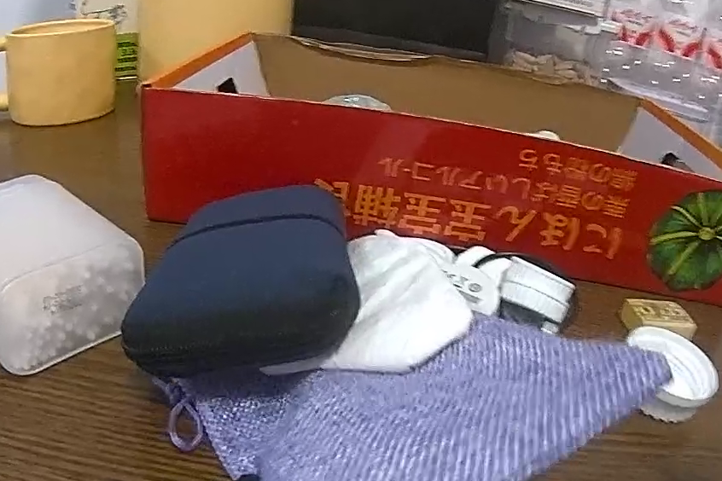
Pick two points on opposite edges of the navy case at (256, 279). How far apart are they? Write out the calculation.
Real size ≈ 6.6 cm
Edge pixels: (137, 298), (349, 265)
Apparent size = √((349 - 137)² + (298 - 265)²) = 215 px
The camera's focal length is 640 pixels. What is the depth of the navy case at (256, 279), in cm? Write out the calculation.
Distance = focal length · real size / apparent size = 640 · 6.6 / 215 = 19.6 cm
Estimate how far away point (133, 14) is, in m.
0.558
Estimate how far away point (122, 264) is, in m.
0.212
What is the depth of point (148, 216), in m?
0.310
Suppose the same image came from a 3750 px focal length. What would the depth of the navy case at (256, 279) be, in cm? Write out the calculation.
Distance = focal length · real size / apparent size = 3750 · 6.6 / 215 = 115.1 cm
